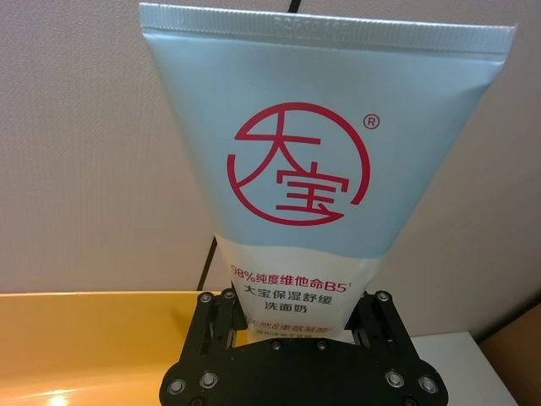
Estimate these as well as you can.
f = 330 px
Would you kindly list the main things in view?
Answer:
Squeeze tube, black gripper, yellow object, pale panels
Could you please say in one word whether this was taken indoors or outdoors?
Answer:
Indoors
Which lies at a shorter distance from the camera: the spot at <103, 378> or the pale-blue tube at <312, 161>?
Answer:
the pale-blue tube at <312, 161>
how far away is the spot at <363, 41> from the camera in this shot
I need it in inches.
Answer:
about 2.4 in
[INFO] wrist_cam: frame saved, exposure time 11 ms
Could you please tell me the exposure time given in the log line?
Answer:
The log line gives an exposure time of 11 ms.
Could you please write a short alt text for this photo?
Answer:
A black gripper holds a pale-blue and white squeeze tube with a red round logo and Chinese text.
